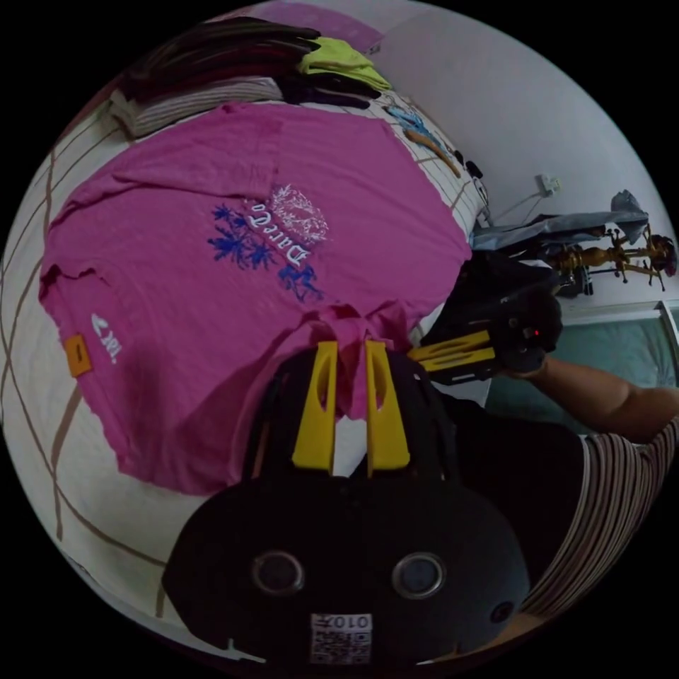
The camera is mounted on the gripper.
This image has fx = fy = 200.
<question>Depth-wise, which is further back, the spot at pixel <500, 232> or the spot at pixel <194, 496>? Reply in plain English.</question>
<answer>My answer is the spot at pixel <500, 232>.</answer>
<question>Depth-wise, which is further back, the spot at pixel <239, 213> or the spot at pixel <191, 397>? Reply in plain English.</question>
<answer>My answer is the spot at pixel <239, 213>.</answer>
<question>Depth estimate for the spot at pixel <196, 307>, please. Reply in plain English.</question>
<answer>Around 0.160 m.</answer>
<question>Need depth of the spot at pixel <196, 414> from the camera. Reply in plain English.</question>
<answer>It's roughly 0.153 m from the lens.</answer>
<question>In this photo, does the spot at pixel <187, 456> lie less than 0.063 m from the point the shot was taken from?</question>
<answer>No</answer>
